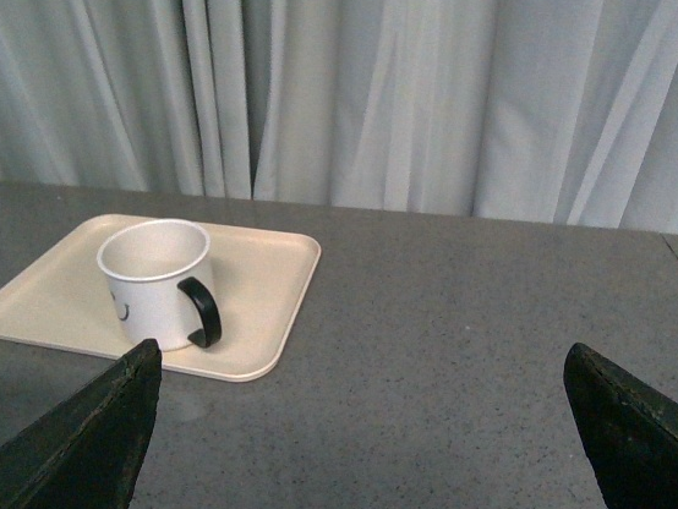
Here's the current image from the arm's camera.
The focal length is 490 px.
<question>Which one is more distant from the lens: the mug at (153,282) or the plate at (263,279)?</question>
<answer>The plate.</answer>
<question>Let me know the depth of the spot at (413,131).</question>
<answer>Around 22.9 in.</answer>
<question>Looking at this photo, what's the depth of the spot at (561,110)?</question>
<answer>Around 20.2 in.</answer>
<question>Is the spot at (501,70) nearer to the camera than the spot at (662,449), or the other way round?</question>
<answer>The spot at (662,449).</answer>
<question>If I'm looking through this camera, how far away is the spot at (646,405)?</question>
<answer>Around 3.1 in.</answer>
